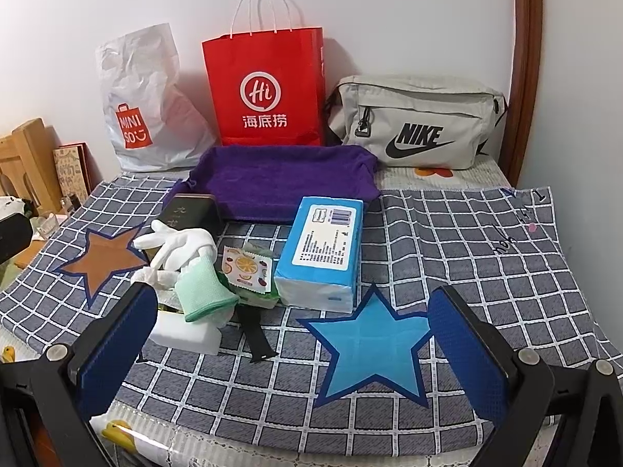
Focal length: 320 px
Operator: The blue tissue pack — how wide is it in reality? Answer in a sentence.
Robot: The real width of the blue tissue pack is roughly 3.6 inches.
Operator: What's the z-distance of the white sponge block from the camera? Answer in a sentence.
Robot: The distance from the camera to the white sponge block is 11.5 inches.
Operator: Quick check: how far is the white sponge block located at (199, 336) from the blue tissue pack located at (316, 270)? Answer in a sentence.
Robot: The vector from the white sponge block located at (199, 336) to the blue tissue pack located at (316, 270) has a length of 5.8 inches.
